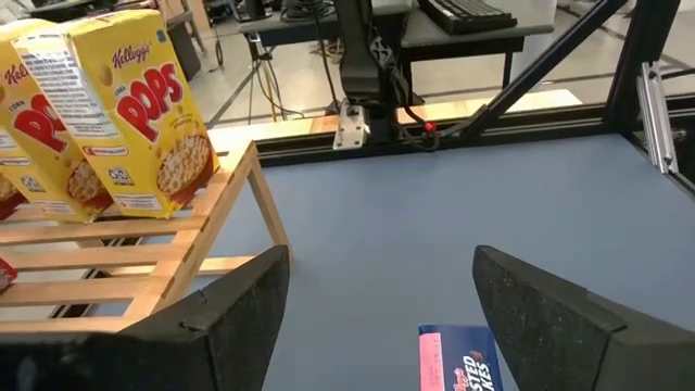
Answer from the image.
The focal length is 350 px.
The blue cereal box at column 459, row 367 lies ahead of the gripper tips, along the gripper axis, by 41 millimetres.
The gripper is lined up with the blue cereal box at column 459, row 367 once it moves 45 millimetres to the right and 85 millimetres down.
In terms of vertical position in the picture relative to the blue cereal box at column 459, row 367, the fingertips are further up.
